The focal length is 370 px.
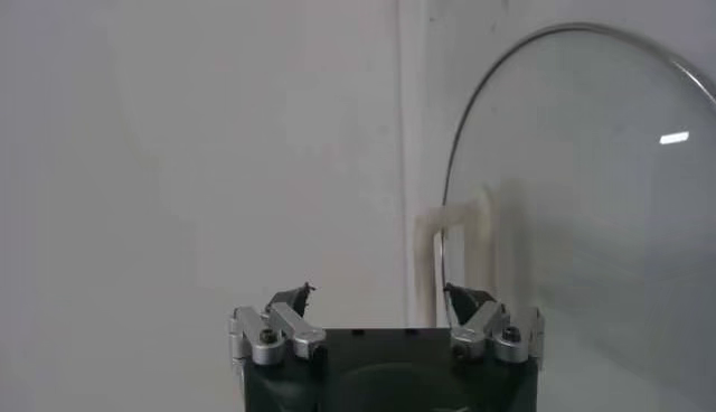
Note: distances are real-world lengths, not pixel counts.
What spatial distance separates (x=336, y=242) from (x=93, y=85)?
41.0cm

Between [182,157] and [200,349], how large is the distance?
0.939 feet

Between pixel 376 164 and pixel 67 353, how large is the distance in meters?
0.520

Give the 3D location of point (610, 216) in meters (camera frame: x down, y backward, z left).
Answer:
(0.004, -0.159, -0.109)

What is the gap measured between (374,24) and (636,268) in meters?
0.539

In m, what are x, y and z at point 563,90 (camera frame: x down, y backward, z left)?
(-0.059, -0.185, -0.103)

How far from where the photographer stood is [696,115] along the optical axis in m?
0.121

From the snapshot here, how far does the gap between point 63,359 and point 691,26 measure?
70.9 cm

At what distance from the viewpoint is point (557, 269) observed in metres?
0.197

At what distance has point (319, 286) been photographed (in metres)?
0.577

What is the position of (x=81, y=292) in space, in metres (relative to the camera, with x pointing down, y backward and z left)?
(0.120, -0.513, 0.393)

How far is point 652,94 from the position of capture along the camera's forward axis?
0.136 meters

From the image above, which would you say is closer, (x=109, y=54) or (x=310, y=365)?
(x=310, y=365)

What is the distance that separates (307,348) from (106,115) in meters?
0.532

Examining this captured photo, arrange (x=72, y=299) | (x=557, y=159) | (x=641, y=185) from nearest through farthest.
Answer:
(x=641, y=185) → (x=557, y=159) → (x=72, y=299)

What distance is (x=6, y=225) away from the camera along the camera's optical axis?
1.618 ft

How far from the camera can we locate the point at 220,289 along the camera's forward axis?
54.9 centimetres

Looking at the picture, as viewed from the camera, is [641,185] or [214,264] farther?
[214,264]

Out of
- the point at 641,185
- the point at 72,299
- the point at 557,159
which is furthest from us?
the point at 72,299

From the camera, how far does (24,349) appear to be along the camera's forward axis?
50.1cm

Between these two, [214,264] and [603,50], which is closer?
[603,50]

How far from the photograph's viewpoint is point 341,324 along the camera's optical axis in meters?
0.588

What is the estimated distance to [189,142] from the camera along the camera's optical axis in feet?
1.756
